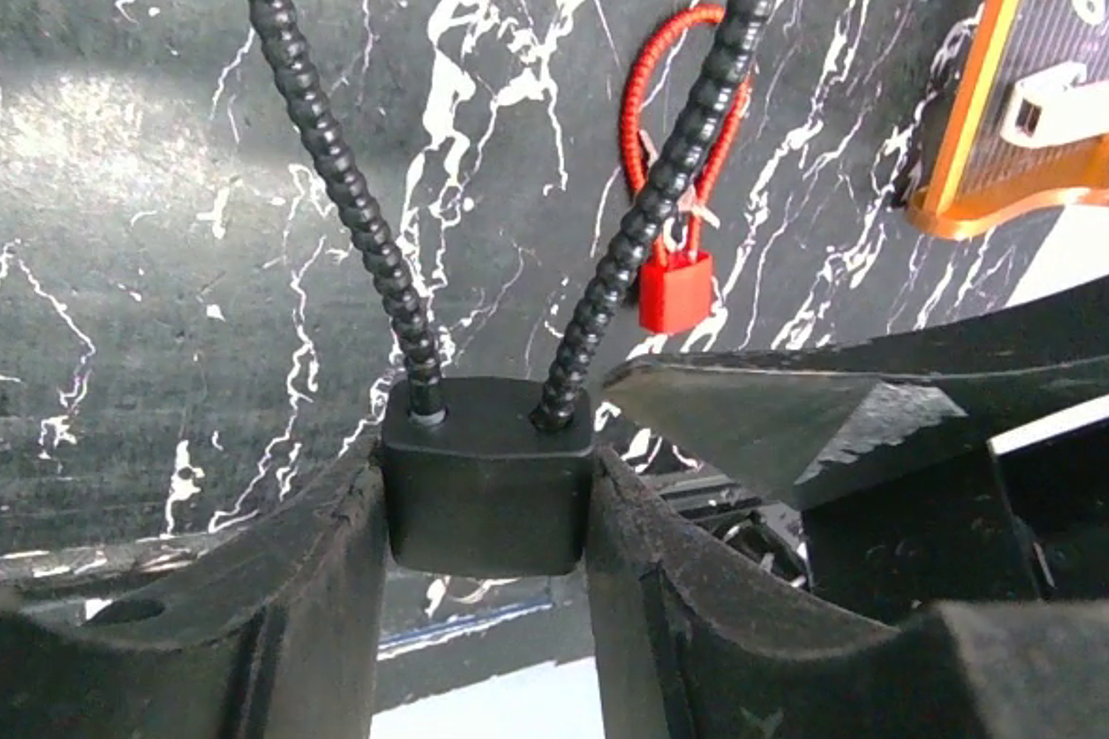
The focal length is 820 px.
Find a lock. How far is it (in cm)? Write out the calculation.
Pixel: (675, 277)
Edge pixels: (677, 251), (677, 331)
Span in pixels = 331 - 251 = 80 px
Physical span ≈ 3.7 cm
Depth = focal length * physical span / span in pixels = 820 * 3.7 / 80 = 37.9 cm
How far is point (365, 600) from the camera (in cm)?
10.9
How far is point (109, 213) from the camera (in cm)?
23.6
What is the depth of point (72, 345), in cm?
25.0
